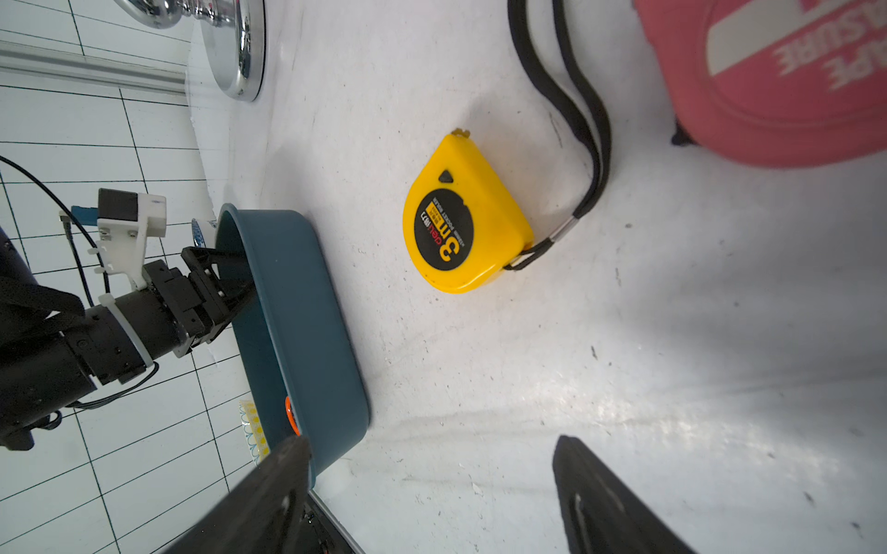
<question>Quick one: lateral offset from the jaws to the dark teal storage box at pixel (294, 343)?
[A] left: 113mm
[B] right: 113mm</question>
<answer>A</answer>
<question>How much distance separates the camera from the dark teal storage box?
[A] 251mm
[B] 447mm</question>
<answer>A</answer>
